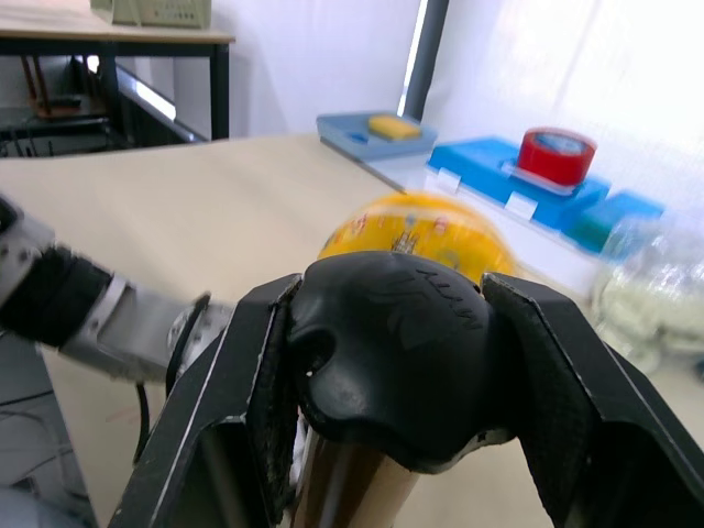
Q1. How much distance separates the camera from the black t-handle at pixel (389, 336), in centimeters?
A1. 7.0

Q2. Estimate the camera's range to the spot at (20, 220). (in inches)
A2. 9.5

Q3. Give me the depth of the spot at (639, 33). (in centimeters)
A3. 68.1

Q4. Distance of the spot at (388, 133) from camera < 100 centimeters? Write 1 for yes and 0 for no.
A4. 1

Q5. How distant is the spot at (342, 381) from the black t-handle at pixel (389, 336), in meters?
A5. 0.010

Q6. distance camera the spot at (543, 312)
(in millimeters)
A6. 70

